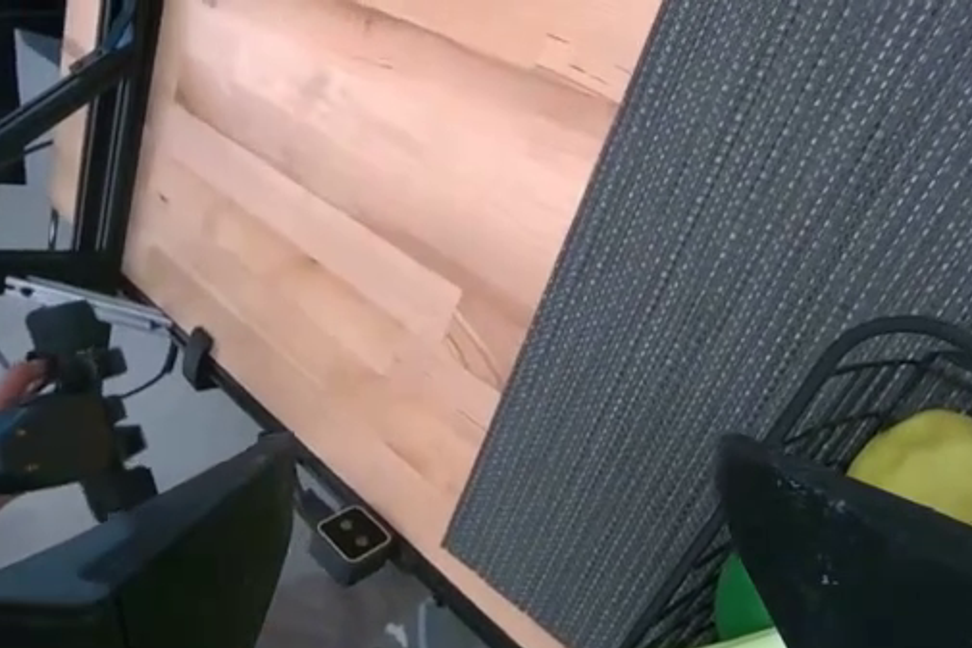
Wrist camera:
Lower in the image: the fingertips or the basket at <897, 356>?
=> the fingertips
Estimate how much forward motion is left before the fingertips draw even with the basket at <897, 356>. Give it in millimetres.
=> 165
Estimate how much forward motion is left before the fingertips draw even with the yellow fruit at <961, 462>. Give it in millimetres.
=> 100
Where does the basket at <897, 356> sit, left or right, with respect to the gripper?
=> right
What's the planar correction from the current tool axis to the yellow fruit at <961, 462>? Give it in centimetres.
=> 17.2 to the right / 6.1 down
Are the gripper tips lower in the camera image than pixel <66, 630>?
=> no
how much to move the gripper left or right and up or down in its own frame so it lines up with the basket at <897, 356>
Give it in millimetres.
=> 188 to the right / 45 down
